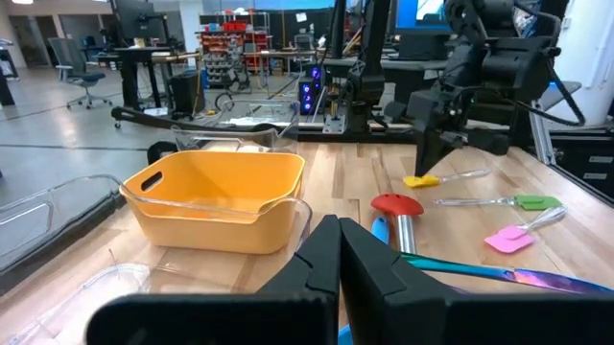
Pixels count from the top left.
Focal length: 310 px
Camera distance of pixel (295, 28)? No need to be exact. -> about 430 cm
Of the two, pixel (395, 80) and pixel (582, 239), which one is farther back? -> pixel (395, 80)
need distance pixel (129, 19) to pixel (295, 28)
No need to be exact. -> about 204 cm
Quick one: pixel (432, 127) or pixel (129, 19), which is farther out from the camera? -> pixel (129, 19)
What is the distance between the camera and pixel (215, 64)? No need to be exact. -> about 445 cm
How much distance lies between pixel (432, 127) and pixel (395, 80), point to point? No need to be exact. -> about 73 cm
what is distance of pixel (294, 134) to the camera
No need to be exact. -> about 68 cm
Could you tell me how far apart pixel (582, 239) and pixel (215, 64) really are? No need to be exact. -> about 471 cm
